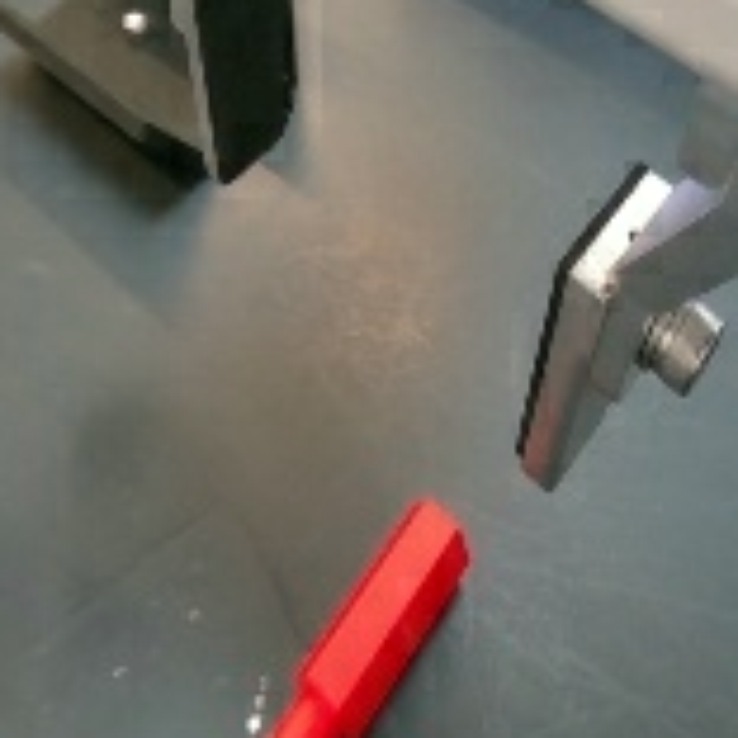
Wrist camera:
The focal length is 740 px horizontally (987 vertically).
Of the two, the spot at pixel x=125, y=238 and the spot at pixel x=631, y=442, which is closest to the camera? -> the spot at pixel x=631, y=442
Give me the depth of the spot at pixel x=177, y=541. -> approximately 0.238m
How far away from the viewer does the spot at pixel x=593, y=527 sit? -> approximately 0.239m
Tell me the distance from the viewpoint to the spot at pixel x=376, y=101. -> approximately 0.337m
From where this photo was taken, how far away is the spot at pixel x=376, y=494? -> approximately 0.246m
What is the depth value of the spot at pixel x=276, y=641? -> approximately 0.223m
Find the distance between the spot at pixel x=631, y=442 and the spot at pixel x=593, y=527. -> approximately 0.030m
